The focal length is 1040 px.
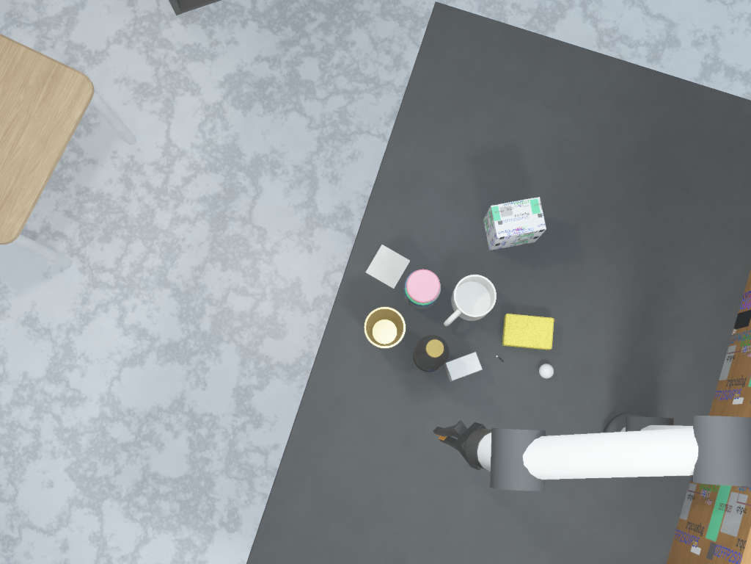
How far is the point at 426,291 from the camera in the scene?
1.92 metres

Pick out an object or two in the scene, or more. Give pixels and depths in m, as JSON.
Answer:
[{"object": "tile", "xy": [387, 266], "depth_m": 2.022}, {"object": "jar", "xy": [422, 288], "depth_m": 1.918}]

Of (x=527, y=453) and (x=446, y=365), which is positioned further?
(x=446, y=365)

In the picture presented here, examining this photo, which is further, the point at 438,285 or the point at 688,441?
the point at 438,285

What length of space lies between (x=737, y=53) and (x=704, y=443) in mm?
1806

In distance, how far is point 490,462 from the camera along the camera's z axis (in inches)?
63.37

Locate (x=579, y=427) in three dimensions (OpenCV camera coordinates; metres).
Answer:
(0.389, 0.276, 1.984)

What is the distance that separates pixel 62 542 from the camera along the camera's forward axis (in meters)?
2.72

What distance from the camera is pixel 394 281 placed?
2.02 meters

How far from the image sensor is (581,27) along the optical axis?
113.90 inches

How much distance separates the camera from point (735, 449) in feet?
4.49

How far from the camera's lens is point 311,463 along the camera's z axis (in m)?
1.98

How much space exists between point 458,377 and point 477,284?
0.20 m

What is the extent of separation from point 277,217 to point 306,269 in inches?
6.36

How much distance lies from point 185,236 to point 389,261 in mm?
968

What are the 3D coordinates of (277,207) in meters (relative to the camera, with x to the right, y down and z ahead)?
(-0.266, -0.203, 2.831)

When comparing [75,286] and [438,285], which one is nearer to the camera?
[438,285]

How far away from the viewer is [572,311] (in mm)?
2013
